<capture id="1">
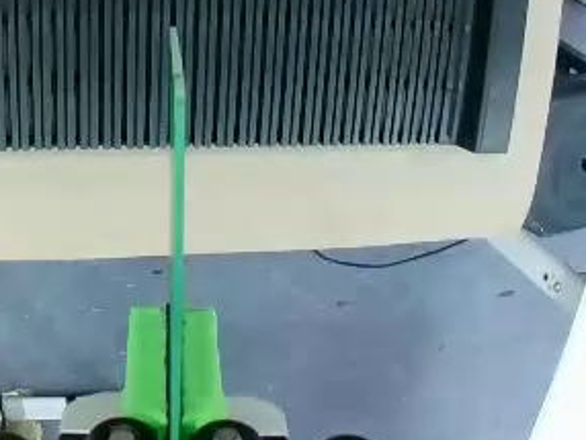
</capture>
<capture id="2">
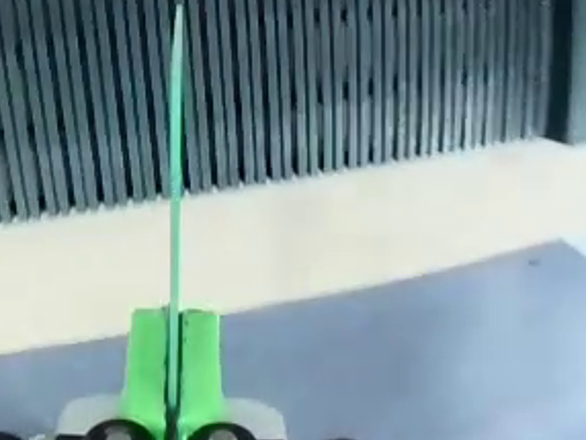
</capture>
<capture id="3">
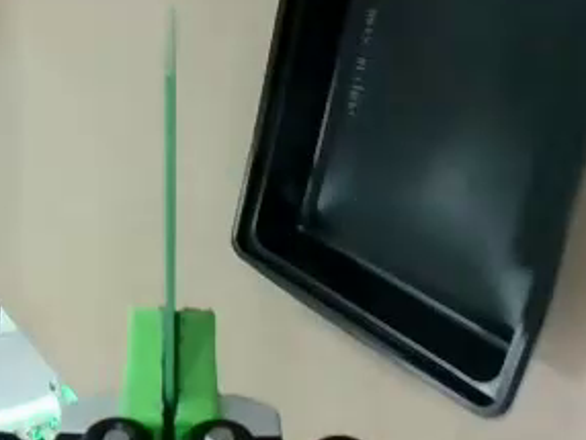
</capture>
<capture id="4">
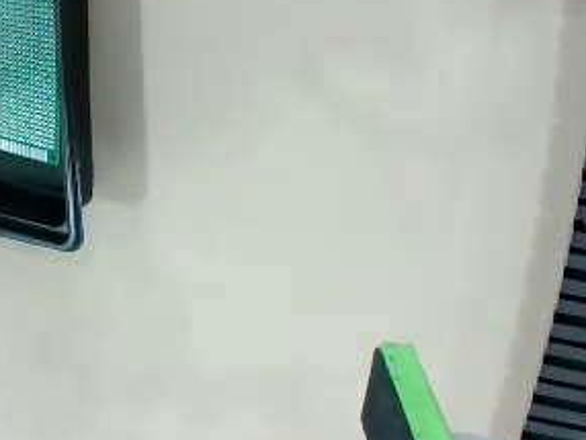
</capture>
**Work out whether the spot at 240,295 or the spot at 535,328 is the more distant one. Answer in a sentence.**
Of the two, the spot at 240,295 and the spot at 535,328, the farther is the spot at 240,295.

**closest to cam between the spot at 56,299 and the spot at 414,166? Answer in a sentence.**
When the spot at 56,299 and the spot at 414,166 are compared by distance to the camera, the closer is the spot at 414,166.

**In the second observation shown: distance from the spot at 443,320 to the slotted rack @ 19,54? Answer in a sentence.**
distance from the spot at 443,320 to the slotted rack @ 19,54 is roughly 5.1 feet

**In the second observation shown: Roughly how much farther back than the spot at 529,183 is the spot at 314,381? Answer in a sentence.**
Subtracting the depth of the spot at 529,183 from that of the spot at 314,381 gives 3.9 feet.

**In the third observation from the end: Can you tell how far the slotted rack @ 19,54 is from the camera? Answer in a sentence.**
Relative to the camera, the slotted rack @ 19,54 sits at a depth of 1.1 feet.

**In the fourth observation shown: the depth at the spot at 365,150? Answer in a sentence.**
Relative to the camera, the spot at 365,150 sits at a depth of 0.8 feet.

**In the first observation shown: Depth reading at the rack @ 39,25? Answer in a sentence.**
The camera is separated from the rack @ 39,25 by 1.4 feet.

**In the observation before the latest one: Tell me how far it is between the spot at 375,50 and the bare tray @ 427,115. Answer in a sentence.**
The segment joining the spot at 375,50 and the bare tray @ 427,115 has a length of 0.1 feet.

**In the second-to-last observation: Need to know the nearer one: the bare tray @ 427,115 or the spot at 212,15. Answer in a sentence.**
Comparing how far the bare tray @ 427,115 and the spot at 212,15 are from the camera, the nearer is the bare tray @ 427,115.

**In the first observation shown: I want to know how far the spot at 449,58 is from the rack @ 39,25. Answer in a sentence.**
The straight-line distance between the spot at 449,58 and the rack @ 39,25 is 1.0 feet.

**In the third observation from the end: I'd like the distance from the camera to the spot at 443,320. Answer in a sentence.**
From the lens, the spot at 443,320 is about 5.8 feet away.

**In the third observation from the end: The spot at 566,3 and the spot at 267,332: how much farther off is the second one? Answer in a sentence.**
The spot at 267,332 is farther from the camera than the spot at 566,3 by 3.8 feet.

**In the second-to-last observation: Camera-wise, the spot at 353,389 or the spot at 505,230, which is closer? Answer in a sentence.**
Looking at the spot at 353,389 and the spot at 505,230, what sits nearer the lens is the spot at 505,230.

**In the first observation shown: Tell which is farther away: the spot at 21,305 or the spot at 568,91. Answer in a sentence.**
Between the spot at 21,305 and the spot at 568,91, the object deeper in the scene is the spot at 21,305.

